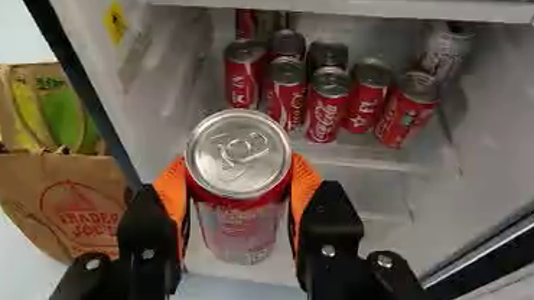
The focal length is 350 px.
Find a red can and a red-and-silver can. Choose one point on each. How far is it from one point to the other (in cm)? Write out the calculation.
Red can: at (329, 87), depth ≈ 42.9 cm
Red-and-silver can: at (240, 155), depth ≈ 17.9 cm
Difference in the image plane ≈ 12.6 cm
Depth difference = 42.9 - 17.9 = 25.0 cm
Total distance = √(difference in the image plane² + depth difference²) = √(12.6² + 25.0²) = 28.0 cm
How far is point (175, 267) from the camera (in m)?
0.14
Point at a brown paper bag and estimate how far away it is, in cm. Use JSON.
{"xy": [64, 199], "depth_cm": 64.9}
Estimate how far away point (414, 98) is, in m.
0.41
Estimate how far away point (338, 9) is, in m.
0.30
